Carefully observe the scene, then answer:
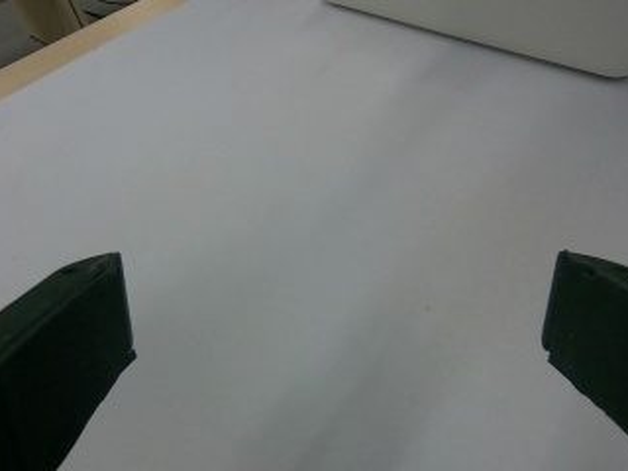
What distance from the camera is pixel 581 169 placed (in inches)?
9.84

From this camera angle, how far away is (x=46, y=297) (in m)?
0.069

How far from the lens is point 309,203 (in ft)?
0.806

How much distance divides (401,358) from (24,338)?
6.08 inches

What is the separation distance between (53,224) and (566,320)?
10.21 inches

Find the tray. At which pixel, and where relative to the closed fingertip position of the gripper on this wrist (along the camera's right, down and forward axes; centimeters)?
(574, 38), offset (16.8, -14.0, 17.5)

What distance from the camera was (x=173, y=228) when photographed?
0.785ft

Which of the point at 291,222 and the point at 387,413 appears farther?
the point at 291,222

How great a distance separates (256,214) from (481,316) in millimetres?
128

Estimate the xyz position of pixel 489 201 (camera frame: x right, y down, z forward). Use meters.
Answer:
(0.097, -0.019, 0.239)

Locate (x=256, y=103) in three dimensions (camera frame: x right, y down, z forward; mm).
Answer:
(-42, -97, 310)

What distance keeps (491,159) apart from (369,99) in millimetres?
96

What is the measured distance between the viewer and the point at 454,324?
0.638 feet

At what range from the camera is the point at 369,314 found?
7.86 inches

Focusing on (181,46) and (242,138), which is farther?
(181,46)

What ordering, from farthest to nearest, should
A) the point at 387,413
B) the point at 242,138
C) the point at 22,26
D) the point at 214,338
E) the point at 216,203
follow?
the point at 22,26
the point at 242,138
the point at 216,203
the point at 214,338
the point at 387,413

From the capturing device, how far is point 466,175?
252 millimetres

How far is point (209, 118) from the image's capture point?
0.300 metres
